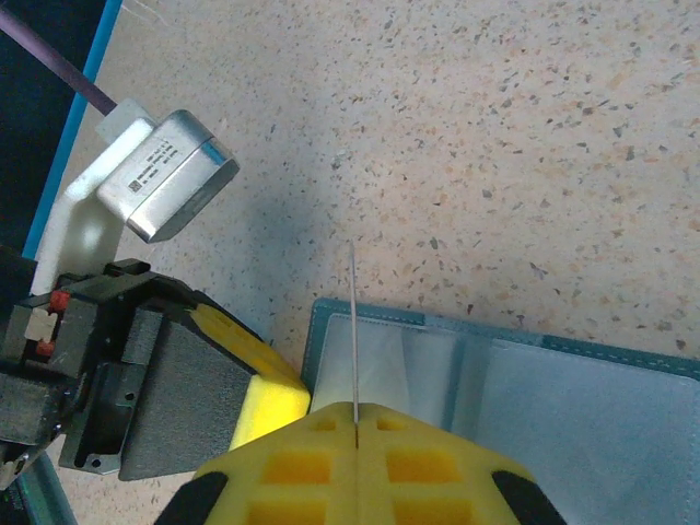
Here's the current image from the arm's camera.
What's the depth to pixel (179, 423) in m?
About 0.147 m
Is it pixel (159, 277) or pixel (49, 72) that's farther from the camera?
Pixel (49, 72)
From where this photo was taken, how far away is pixel (541, 298) in m?
About 0.135 m
depth from camera for pixel (370, 463)
Use m.
About 0.066 m
For pixel (342, 451) and pixel (498, 321), which is farther from the camera?
Pixel (498, 321)
Straight-line distance, pixel (370, 463) to pixel (179, 423) in m?
About 0.105 m
